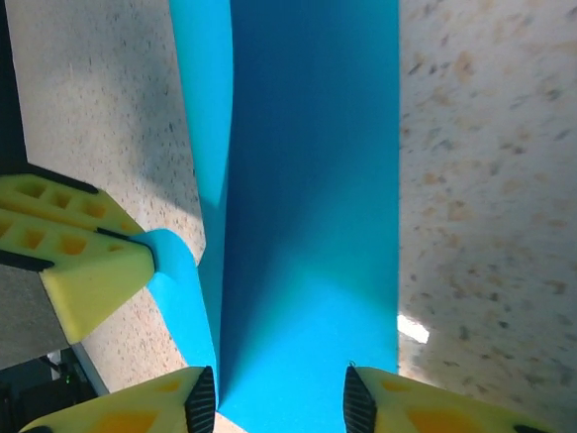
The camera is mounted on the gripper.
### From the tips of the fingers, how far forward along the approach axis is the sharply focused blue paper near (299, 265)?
42 mm or so.

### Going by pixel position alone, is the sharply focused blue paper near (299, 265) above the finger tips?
Yep.

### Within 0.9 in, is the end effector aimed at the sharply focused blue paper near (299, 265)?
yep

